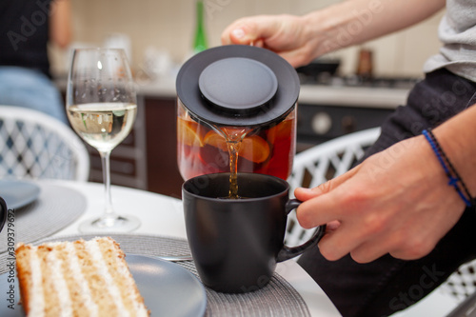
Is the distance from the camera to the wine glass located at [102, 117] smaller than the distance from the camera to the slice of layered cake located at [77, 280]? no
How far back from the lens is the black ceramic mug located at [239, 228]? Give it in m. 0.54 m
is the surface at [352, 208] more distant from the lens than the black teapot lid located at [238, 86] no
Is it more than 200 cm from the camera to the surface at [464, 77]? no
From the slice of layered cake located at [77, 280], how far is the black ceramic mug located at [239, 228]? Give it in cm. 14 cm
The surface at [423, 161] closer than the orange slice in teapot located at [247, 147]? yes
